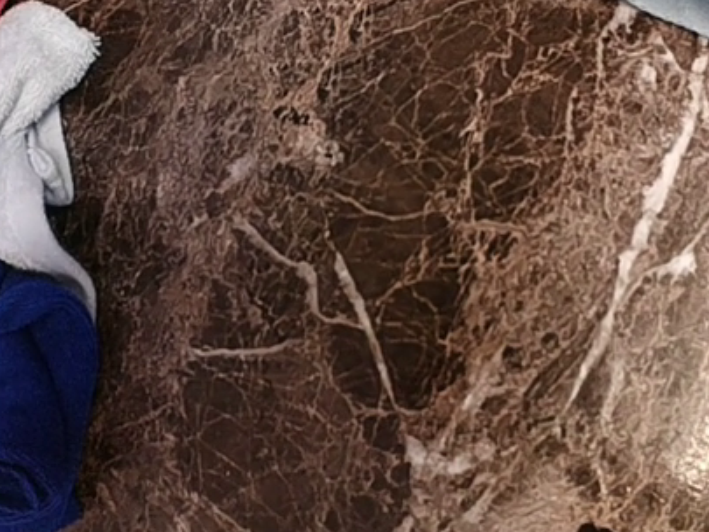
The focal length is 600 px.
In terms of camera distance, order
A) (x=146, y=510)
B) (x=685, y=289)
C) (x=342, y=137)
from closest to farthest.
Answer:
(x=685, y=289) → (x=342, y=137) → (x=146, y=510)

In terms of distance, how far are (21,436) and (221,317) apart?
0.077 meters

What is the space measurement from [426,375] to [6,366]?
138 mm

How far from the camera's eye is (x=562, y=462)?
15.2 cm

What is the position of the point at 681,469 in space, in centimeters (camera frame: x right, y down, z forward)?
(8.9, 5.7, 14.2)

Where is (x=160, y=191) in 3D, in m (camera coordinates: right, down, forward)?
(-0.063, -0.024, 0.186)

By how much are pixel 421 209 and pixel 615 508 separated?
0.330ft

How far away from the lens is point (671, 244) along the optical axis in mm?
142

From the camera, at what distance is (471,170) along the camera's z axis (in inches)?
6.21

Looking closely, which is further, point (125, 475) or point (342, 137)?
point (125, 475)

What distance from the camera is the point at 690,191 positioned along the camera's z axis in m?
0.140

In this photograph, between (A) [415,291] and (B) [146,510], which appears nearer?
(A) [415,291]

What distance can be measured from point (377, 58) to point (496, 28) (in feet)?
0.115

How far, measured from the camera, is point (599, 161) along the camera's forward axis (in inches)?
5.81

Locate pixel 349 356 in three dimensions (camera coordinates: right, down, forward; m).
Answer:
(-0.002, 0.025, 0.169)

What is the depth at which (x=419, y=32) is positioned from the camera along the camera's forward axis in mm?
161

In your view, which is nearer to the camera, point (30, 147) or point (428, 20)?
point (428, 20)

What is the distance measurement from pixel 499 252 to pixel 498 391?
1.47 inches

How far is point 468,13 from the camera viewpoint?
15.7 centimetres

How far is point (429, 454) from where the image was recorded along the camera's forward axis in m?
0.163

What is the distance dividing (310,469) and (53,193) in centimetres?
12.4

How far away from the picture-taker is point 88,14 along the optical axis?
19.6 centimetres

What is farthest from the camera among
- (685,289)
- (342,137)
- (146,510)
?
(146,510)
